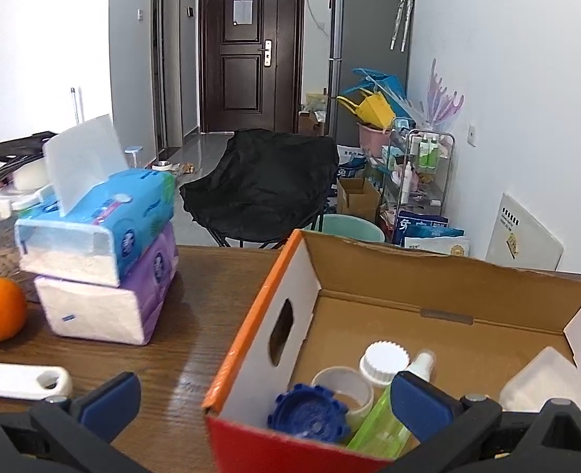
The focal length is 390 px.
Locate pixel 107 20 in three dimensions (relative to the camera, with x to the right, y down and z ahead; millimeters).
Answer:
(-1133, -1420, 2054)

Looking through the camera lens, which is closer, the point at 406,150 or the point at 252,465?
the point at 252,465

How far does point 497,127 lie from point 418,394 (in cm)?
159.9

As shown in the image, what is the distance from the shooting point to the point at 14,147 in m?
0.313

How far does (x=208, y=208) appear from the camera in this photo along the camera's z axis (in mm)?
1472

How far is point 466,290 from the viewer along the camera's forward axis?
1.195 feet

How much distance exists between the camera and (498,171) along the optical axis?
139.5 centimetres

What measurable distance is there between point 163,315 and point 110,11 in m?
2.539

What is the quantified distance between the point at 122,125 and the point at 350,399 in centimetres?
275.3

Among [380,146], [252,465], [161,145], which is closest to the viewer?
[252,465]

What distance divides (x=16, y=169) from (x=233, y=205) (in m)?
1.244

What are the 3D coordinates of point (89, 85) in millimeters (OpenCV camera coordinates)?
(-1309, -1042, 2234)

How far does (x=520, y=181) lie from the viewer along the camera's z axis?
1222 mm

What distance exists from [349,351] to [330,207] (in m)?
2.156

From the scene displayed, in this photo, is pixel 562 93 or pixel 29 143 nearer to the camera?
pixel 29 143

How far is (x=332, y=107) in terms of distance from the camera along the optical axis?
9.389 ft

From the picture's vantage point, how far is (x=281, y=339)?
285mm

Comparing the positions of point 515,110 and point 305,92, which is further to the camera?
point 305,92

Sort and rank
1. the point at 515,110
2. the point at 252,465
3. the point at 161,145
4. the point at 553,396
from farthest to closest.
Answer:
the point at 161,145, the point at 515,110, the point at 553,396, the point at 252,465

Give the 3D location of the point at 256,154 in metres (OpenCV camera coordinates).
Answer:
(-0.140, -0.348, 1.644)

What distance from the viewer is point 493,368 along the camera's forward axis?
0.312m

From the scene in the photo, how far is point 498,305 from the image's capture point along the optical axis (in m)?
0.361

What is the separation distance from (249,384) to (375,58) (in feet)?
9.426
